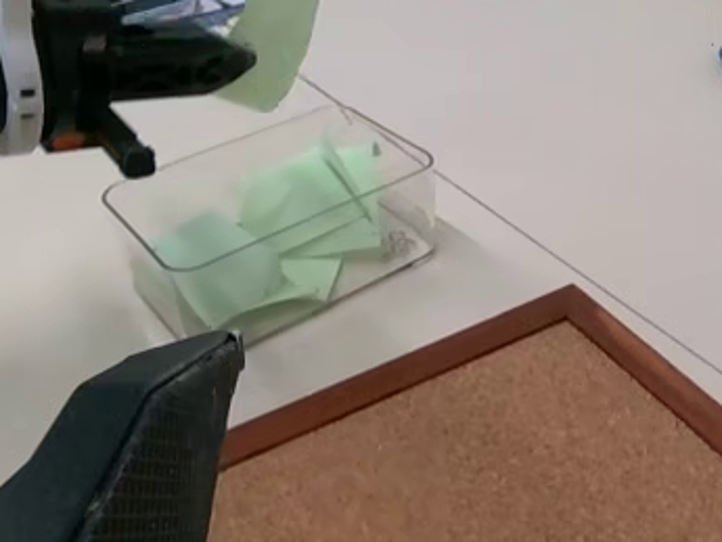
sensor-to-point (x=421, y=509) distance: 31.3 centimetres.
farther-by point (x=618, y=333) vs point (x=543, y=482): 6.2 centimetres.
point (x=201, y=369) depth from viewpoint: 8.9 centimetres.
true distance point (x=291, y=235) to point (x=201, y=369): 35.1 centimetres.
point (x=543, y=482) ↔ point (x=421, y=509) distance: 4.9 centimetres.
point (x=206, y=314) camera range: 41.0 centimetres.
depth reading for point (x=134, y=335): 43.3 centimetres.
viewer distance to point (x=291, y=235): 43.8 centimetres.
